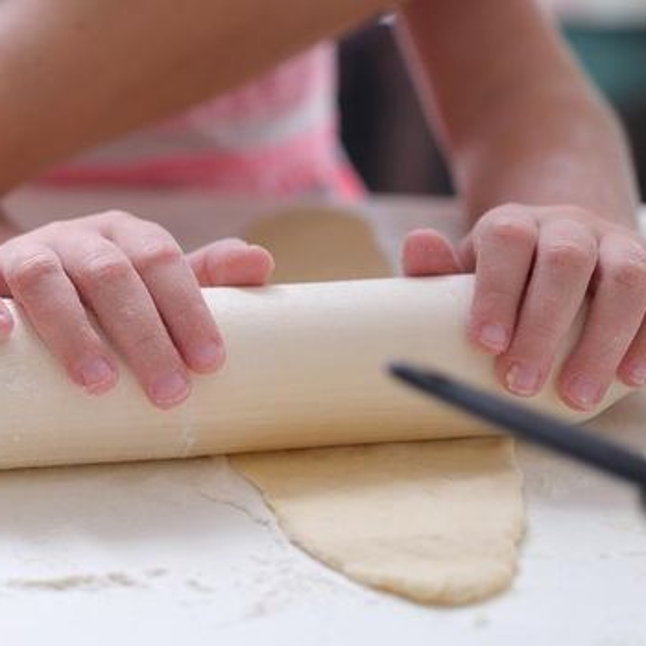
Prompt: Find the distance between the rolled out dough at (395, 484) and the camera. Use a full sentence.
Response: The range from the camera to the rolled out dough at (395, 484) is 28.4 in.

Prompt: Checking: how far is the wooden rolling pin at (244, 405) from the rolled out dough at (395, 484)? Use a full sentence.
Response: The Euclidean distance from the wooden rolling pin at (244, 405) to the rolled out dough at (395, 484) measures 1.9 in.

